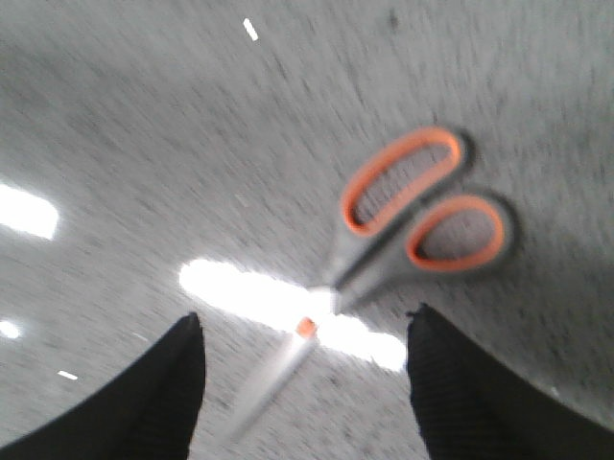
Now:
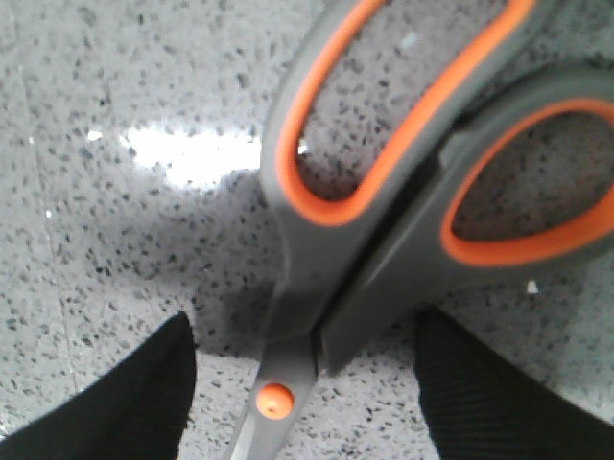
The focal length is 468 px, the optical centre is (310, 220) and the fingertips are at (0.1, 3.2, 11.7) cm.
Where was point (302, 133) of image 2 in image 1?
[358, 198]
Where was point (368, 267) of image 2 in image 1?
[371, 258]
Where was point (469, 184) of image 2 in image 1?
[424, 229]
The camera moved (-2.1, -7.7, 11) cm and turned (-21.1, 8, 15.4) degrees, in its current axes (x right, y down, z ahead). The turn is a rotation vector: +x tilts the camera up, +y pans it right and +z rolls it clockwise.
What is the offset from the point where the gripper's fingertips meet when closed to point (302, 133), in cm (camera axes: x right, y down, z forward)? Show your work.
Match in image 1: (358, 198)
Lens distortion: small
Without the rotation = (358, 198) rotated by (21.1, -8, -15.4) degrees = (261, 12)
Disparity in y = 12 - 133 = -121 px
Pixels from centre = 12 - 220 = -208 px
Depth = (focal length * move down - pixels from centre * move ahead) / disparity = (468 * (-7.7) - (-208) * 11) / (-121) = (-3603.6 - (-2288)) / (-121) = -1315.6 / (-121) = 10.9 cm
Right of the camera = (x - centre x) * depth / focal length = (302 - 310) * 10.9 / 468 = -0.2 cm
Down from the camera = (y - centre y) * depth / focal length = (133 - 220) * 10.9 / 468 = -2.0 cm
From the fingertips = (right, down, depth) - fingertips = (-0.2, -2.0, 10.9) - (0.1, 3.2, 11.7) = (-0.3, -5.2, -0.8) cm
Is that point where the fingertips would close? no
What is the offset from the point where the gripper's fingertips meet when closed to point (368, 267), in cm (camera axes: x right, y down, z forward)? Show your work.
Match in image 1: (371, 258)
Lens distortion: small
Without the rotation = (371, 258) rotated by (21.1, -8, -15.4) degrees = (291, 74)
Disparity in y = 74 - 267 = -193 px
Pixels from centre = 74 - 220 = -146 px
Depth = (focal length * move down - pixels from centre * move ahead) / disparity = (468 * (-7.7) - (-146) * 11) / (-193) = (-3603.6 - (-1606)) / (-193) = -1997.6 / (-193) = 10.4 cm
Right of the camera = (x - centre x) * depth / focal length = (368 - 310) * 10.4 / 468 = 1.3 cm
Down from the camera = (y - centre y) * depth / focal length = (267 - 220) * 10.4 / 468 = 1.0 cm
From the fingertips = (right, down, depth) - fingertips = (1.3, 1.0, 10.4) - (0.1, 3.2, 11.7) = (1.2, -2.2, -1.3) cm
Is that point where the fingertips would close? no
